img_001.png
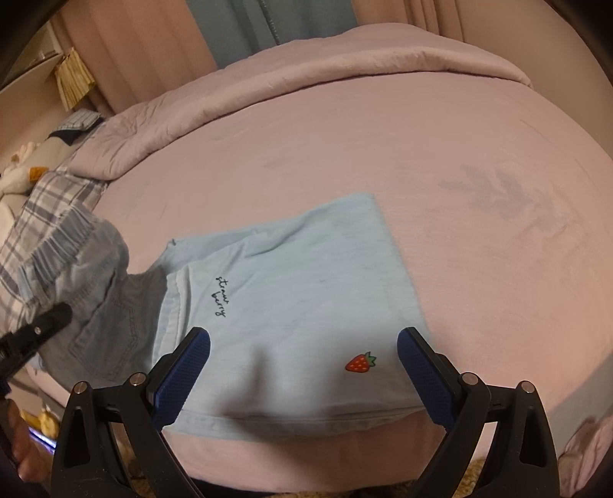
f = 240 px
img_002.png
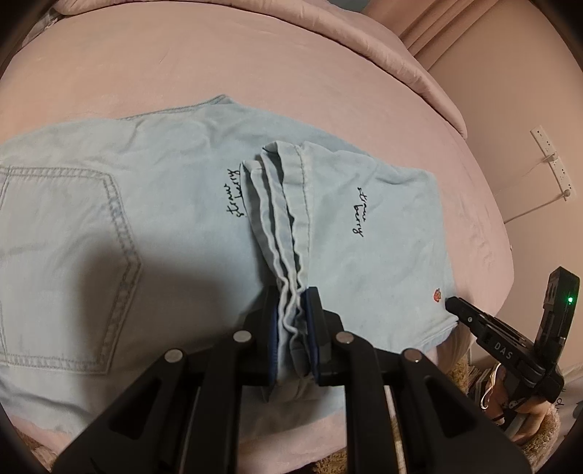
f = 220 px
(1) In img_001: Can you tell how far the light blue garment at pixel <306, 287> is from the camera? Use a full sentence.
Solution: The image puts the light blue garment at pixel <306, 287> at a depth of 19.3 centimeters.
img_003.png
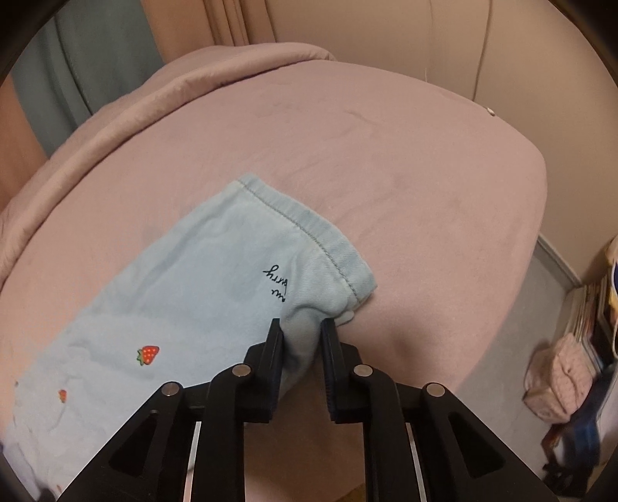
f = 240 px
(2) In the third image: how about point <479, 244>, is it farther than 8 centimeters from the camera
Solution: yep
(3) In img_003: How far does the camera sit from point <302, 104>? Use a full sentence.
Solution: From where the picture was taken, point <302, 104> is about 30.0 centimeters away.
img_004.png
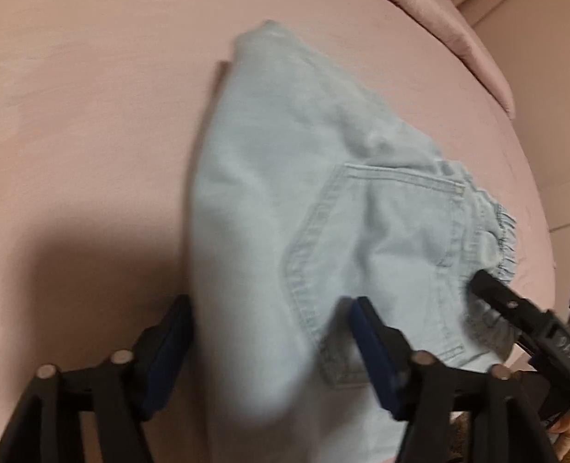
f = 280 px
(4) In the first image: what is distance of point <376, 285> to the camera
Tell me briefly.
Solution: Measured from the camera, point <376, 285> is 17.6 centimeters away.
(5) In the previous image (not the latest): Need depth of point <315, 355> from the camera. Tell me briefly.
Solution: Point <315, 355> is at a depth of 11.9 centimeters.
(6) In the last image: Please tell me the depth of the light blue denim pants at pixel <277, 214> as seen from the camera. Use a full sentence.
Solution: The image puts the light blue denim pants at pixel <277, 214> at a depth of 11.1 centimeters.
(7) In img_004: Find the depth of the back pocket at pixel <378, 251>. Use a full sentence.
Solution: The z-distance from the camera to the back pocket at pixel <378, 251> is 12.9 centimeters.
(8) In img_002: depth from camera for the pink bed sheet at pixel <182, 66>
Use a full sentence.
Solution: In camera coordinates, the pink bed sheet at pixel <182, 66> has a depth of 15.3 centimeters.
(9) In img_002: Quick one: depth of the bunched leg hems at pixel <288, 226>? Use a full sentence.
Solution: The bunched leg hems at pixel <288, 226> lie at roughly 11.6 centimeters from the camera.
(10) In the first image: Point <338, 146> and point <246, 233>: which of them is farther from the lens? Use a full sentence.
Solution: Comparing how far point <338, 146> and point <246, 233> are from the camera, the farther is point <338, 146>.
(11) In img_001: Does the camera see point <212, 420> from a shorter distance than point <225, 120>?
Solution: yep
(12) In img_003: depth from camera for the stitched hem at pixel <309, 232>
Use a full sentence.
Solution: The stitched hem at pixel <309, 232> appears at a camera distance of 14.5 centimeters.
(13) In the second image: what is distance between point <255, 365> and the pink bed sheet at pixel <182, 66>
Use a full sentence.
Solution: Point <255, 365> and the pink bed sheet at pixel <182, 66> sit about 25.2 centimeters from each other.
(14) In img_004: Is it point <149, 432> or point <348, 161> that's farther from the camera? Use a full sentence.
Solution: Of point <149, 432> and point <348, 161>, the one with the larger depth is point <348, 161>.
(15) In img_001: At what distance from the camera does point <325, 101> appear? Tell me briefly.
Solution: Point <325, 101> appears at a camera distance of 41.7 centimeters.
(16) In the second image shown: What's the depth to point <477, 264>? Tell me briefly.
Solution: Point <477, 264> lies at roughly 26.4 centimeters from the camera.
